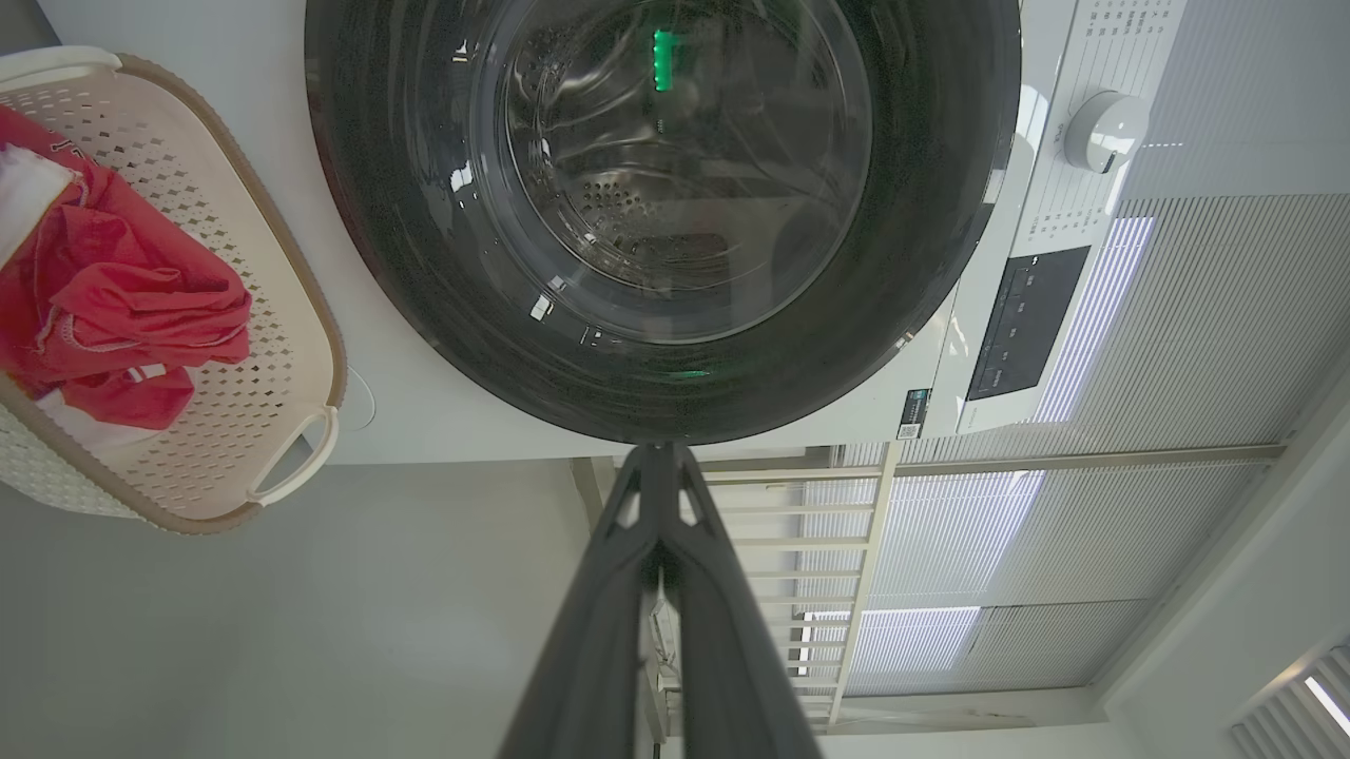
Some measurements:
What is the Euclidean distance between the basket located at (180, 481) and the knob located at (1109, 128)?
0.790 m
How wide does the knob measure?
0.058 m
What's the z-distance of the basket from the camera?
0.396 m
